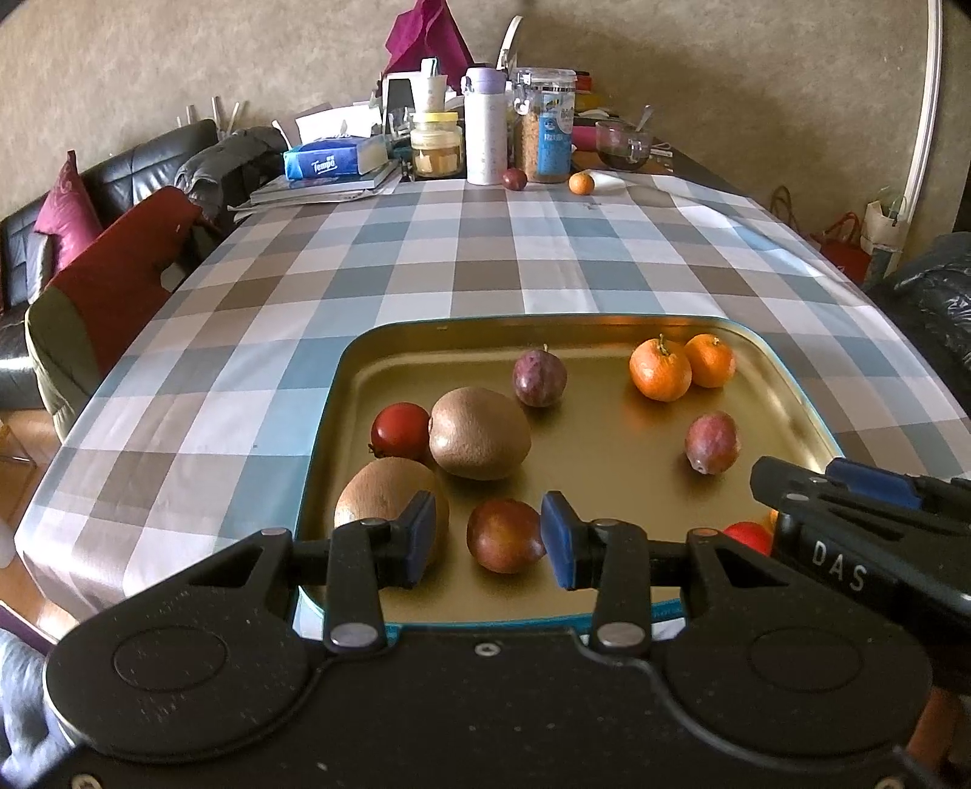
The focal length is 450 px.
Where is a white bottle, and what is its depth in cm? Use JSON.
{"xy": [483, 86], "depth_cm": 54.0}
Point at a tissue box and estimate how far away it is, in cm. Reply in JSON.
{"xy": [341, 155], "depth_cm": 63.7}
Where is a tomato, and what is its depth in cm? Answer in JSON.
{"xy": [399, 431], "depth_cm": 24.0}
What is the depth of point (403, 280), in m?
0.422
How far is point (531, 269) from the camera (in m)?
0.431
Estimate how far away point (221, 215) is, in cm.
74.8
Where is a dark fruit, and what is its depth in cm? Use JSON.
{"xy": [504, 541], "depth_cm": 19.0}
